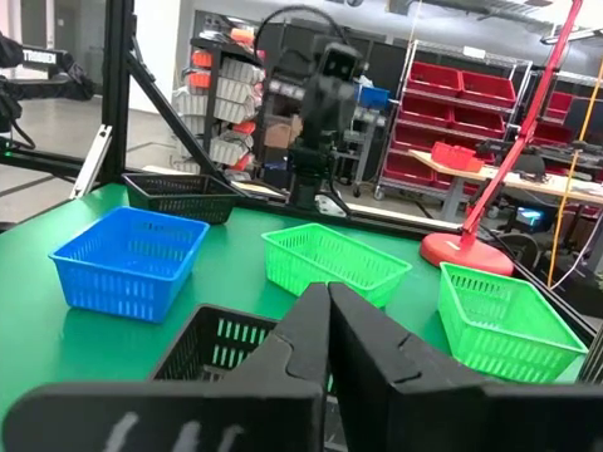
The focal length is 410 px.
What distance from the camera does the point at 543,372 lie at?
0.39m

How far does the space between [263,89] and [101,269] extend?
0.34 metres

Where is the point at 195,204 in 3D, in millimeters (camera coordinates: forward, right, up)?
(597, -156, 32)

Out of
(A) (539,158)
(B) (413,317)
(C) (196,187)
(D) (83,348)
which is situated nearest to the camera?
(D) (83,348)

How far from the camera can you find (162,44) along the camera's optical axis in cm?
389.9

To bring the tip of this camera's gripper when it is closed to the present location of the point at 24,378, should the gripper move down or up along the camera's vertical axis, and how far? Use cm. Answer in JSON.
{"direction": "down", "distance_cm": 9.1}

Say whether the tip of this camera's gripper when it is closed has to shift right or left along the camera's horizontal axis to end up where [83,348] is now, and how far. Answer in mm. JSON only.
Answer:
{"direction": "left", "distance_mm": 186}

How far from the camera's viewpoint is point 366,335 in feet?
0.24

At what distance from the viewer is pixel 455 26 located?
4232 millimetres

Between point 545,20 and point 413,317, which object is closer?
point 413,317

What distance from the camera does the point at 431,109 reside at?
398.6 cm

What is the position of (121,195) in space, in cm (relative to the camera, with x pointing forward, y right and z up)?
(68.7, -30.8, 5.2)

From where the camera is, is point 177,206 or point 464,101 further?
point 464,101

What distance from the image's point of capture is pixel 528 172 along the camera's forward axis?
2.78 meters

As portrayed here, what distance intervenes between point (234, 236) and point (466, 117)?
386.6 cm

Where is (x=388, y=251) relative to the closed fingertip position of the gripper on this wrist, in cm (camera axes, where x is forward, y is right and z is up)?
(57.4, 13.7, -2.3)

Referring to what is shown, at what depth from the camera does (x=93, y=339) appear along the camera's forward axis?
0.34 metres

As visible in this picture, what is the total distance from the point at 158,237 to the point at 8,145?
1.610ft

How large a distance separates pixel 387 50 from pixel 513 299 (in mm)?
4053

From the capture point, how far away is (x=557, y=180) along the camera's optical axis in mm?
2775

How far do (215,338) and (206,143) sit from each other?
8.514 ft

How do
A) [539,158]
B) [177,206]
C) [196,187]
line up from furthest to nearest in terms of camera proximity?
[539,158], [196,187], [177,206]

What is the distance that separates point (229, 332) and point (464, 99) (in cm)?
402.9

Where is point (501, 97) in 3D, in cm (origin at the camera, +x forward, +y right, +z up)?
(382.9, 183.6, 118.2)

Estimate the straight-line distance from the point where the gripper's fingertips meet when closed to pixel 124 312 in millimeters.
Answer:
313

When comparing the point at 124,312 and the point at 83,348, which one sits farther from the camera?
the point at 124,312

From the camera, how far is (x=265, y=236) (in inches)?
19.52
